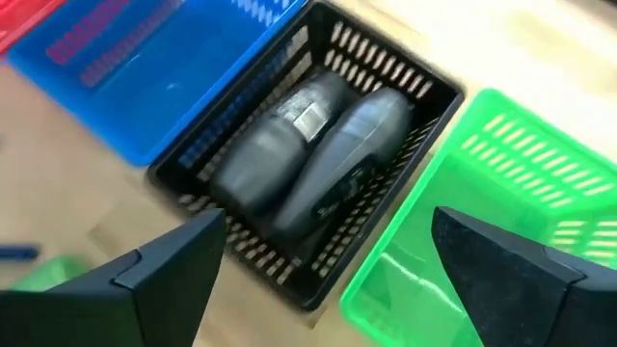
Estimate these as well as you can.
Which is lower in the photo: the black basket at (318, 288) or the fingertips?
the black basket at (318, 288)

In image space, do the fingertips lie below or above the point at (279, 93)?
below

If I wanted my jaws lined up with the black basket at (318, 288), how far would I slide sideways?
0.5cm to the left

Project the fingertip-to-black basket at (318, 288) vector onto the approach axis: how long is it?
2.8cm

